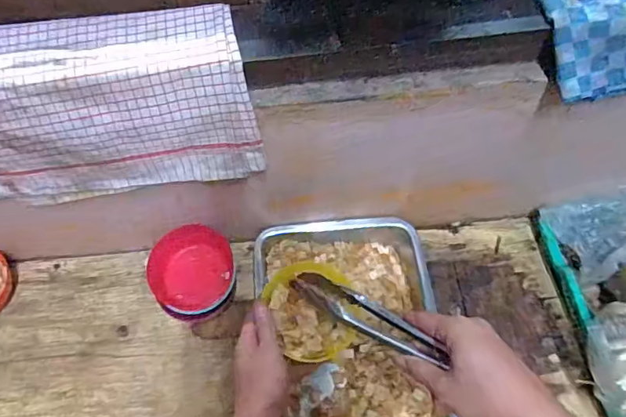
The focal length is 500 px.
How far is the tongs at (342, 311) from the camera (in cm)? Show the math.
Opposite edges: (295, 276), (449, 365)
Physical span: about 18.7 cm
Span in the image = sqrt((449 - 295)^2 + (365 - 276)^2) = 178 px
Depth = focal length * physical span / span in the image = 500 * 18.7 / 178 = 52.5 cm
